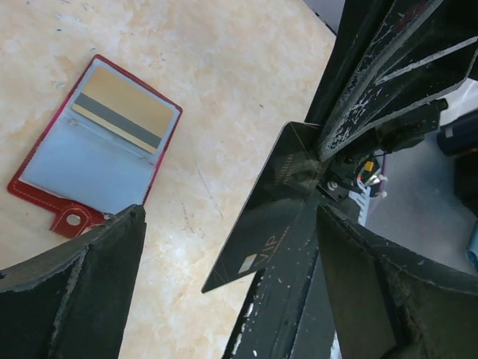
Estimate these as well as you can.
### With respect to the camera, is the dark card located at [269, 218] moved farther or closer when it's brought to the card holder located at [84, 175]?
Farther

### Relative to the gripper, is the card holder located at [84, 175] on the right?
No

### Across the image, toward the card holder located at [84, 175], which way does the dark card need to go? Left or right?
Left

